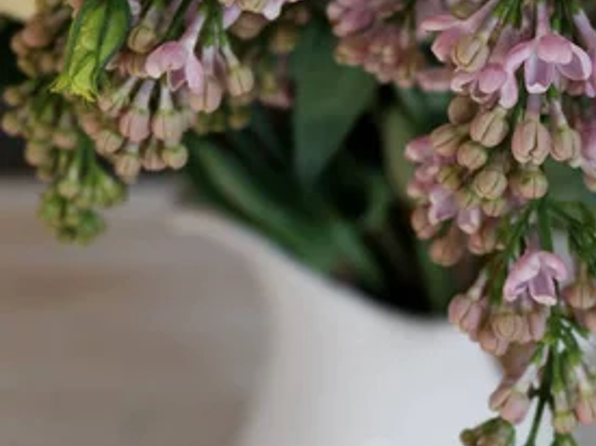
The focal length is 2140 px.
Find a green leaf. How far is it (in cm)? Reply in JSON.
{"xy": [282, 215], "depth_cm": 69.6}
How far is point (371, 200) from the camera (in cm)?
70.0
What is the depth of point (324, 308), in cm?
71.2
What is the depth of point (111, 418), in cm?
93.7
